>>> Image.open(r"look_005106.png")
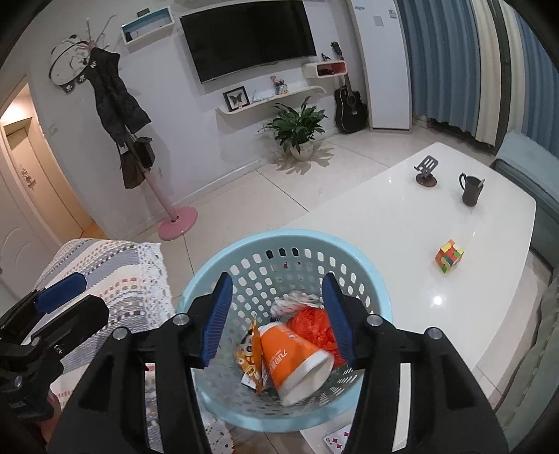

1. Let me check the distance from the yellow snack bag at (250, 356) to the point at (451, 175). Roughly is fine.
98 centimetres
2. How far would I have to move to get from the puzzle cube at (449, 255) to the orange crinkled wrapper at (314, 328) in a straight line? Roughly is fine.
41 centimetres
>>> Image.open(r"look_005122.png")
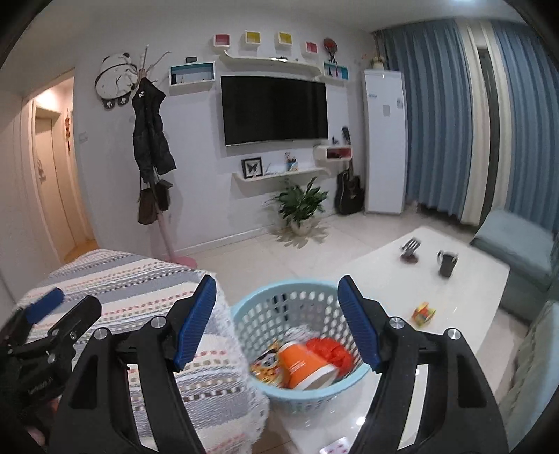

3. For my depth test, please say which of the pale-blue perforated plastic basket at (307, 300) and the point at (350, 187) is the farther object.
the point at (350, 187)
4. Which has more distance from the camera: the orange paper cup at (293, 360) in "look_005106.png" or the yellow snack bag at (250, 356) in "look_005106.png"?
the yellow snack bag
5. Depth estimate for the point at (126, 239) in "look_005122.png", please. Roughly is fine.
157 centimetres
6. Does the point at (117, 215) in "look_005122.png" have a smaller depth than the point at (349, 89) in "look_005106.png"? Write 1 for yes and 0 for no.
1
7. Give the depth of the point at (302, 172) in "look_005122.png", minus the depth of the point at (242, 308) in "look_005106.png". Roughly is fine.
166 centimetres
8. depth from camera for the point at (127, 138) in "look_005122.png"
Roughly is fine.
132 centimetres
